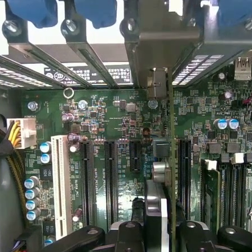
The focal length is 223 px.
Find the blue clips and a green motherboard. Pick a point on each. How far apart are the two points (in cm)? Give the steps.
Blue clips: at (96, 11), depth: about 6.6 cm
Green motherboard: at (110, 113), depth: about 18.5 cm
Gap in the image plane: about 2.1 cm
Depth gap = 18.5 - 6.6 = 11.9 cm
Distance = sqrt(gap in the image plane^2 + depth gap^2) = sqrt(2.1^2 + 11.9^2) = 12.1 cm
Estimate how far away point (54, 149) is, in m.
0.17
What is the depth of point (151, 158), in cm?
18.8
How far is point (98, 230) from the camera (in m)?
0.10
